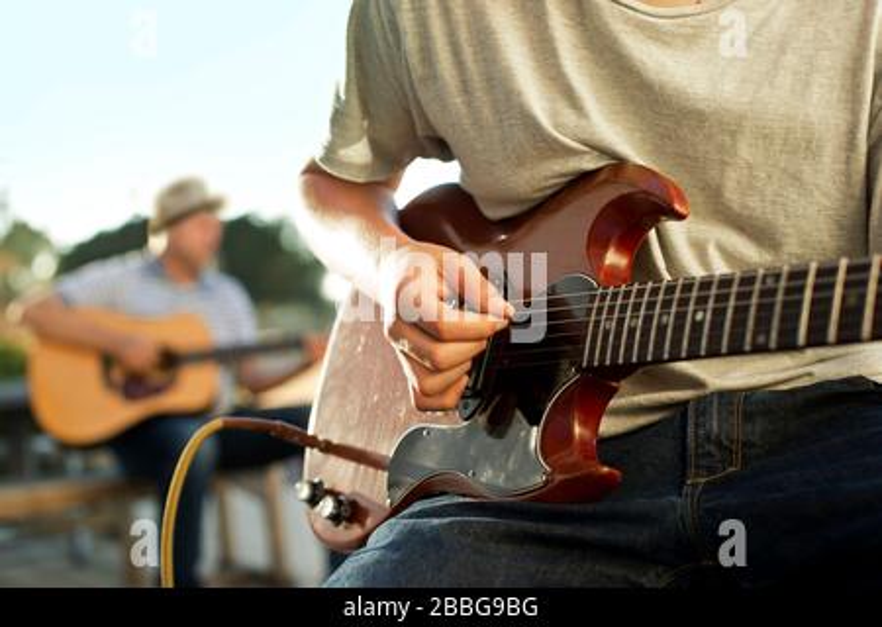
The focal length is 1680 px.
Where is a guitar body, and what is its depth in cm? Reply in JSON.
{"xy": [516, 400], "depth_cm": 139.0}
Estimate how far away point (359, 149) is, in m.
1.531
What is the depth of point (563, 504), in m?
1.353
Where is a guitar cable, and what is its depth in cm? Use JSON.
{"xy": [244, 426], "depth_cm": 151.9}
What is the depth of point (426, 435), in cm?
143.7
